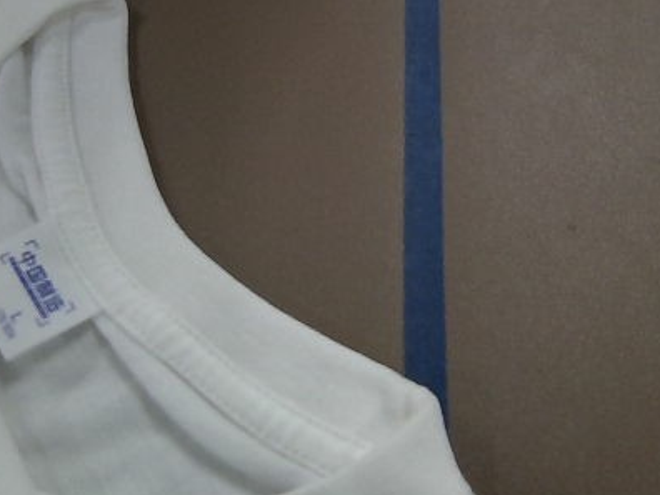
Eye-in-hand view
From the viewpoint of this photo, point (222, 102) is 0.214 m away.
In this image, the depth of point (420, 100) is roughly 0.213 m.
In camera coordinates, point (35, 22) has a depth of 0.225 m.
The range from the camera to point (645, 29) is 0.221 m.
